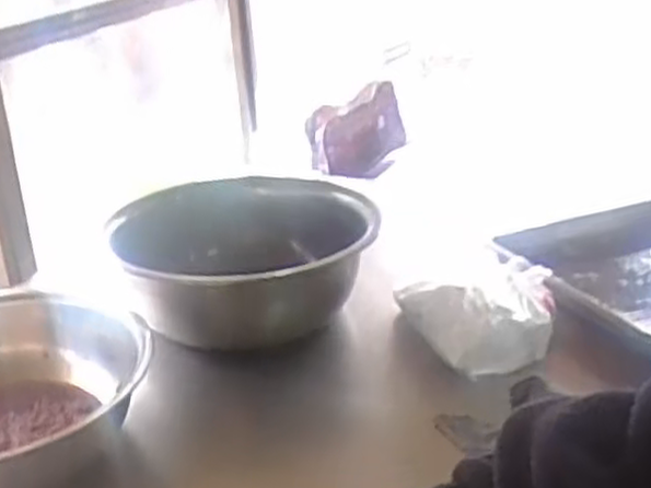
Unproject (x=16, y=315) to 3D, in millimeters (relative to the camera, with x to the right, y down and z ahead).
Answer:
(-416, 97, 1136)

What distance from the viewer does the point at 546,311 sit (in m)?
1.20

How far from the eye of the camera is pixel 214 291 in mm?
1149

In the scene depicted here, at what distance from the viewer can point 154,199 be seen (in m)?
1.45

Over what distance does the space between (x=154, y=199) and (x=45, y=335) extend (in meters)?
0.38

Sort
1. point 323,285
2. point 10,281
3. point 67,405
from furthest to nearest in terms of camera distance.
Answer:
point 10,281 → point 323,285 → point 67,405

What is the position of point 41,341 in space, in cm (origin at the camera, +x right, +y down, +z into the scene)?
(-38.4, 13.3, 114.3)

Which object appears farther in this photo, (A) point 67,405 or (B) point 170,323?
(B) point 170,323

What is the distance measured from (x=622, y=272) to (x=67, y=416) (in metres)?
0.85

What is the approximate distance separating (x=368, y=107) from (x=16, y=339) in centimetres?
139.4

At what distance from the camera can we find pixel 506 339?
111.8cm

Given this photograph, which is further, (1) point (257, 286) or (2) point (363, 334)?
(2) point (363, 334)

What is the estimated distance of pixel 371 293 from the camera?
1.36 m

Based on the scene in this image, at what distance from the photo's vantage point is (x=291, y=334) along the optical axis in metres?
1.28

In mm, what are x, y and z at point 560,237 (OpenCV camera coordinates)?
(361, -9, 1393)

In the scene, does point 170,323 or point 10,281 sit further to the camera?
point 10,281

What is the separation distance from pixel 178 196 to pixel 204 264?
132 mm

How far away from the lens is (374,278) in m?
1.38

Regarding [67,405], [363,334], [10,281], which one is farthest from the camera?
[10,281]

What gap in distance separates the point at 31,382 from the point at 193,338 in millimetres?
241

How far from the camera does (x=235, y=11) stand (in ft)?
8.67

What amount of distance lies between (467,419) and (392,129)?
1.63m

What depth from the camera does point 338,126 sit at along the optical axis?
2.31 meters
